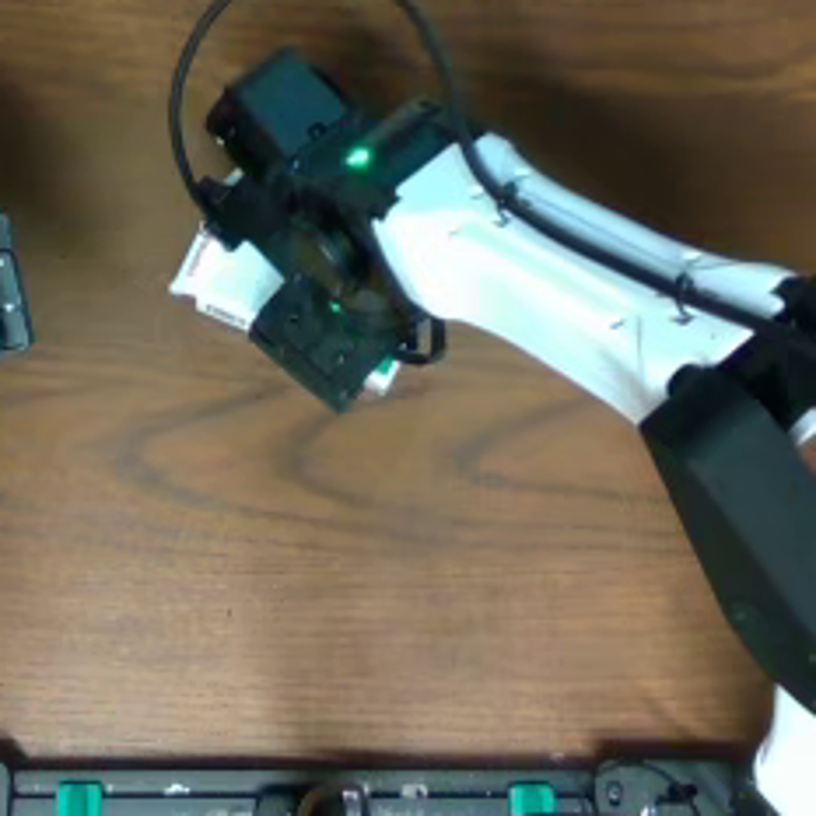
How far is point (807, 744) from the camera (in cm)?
61.1
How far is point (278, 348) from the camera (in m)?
0.843
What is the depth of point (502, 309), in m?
0.594
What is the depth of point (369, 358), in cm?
82.1
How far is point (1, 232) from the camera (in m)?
0.731
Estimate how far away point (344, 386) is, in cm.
81.6
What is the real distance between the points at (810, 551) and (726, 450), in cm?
4.0
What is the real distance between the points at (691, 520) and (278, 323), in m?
0.351
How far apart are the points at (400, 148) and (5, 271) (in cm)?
19.2
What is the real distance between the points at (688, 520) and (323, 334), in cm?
33.9
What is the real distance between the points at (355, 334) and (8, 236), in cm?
18.8
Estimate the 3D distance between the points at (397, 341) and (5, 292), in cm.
21.4
